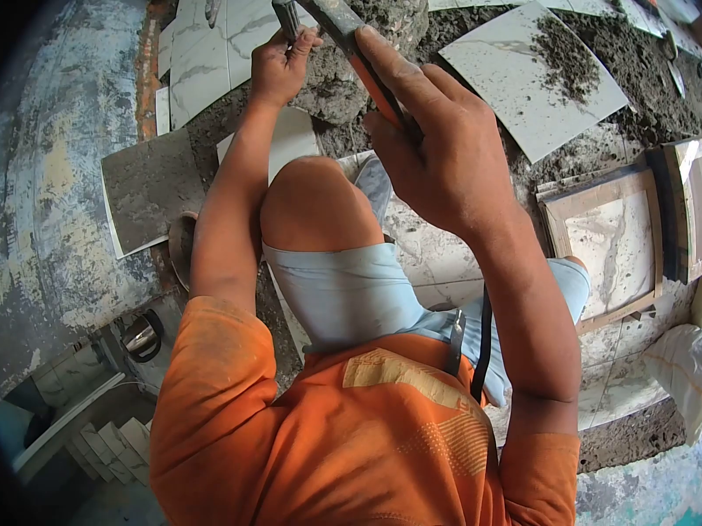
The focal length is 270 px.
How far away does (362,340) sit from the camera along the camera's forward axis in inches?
15.88

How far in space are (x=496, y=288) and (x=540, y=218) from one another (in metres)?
0.551

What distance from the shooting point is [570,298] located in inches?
16.22

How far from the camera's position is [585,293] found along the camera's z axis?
424 mm

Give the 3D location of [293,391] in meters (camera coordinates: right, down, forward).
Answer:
(-0.073, 0.156, 0.299)

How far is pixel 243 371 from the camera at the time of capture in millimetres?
237

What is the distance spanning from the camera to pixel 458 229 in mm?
173

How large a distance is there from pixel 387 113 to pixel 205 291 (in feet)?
0.845

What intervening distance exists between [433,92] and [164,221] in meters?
1.090

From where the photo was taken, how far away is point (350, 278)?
1.037ft

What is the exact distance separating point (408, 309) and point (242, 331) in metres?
0.280

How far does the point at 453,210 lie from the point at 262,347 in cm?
24.1

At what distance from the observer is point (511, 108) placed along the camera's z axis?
19.87 inches

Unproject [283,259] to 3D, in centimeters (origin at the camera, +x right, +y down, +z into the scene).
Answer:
(-7.5, -0.4, 29.4)

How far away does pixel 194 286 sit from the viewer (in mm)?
284

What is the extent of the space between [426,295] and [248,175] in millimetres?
599

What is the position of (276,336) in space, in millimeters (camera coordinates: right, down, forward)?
(-316, 307, 1084)

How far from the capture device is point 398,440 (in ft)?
0.695
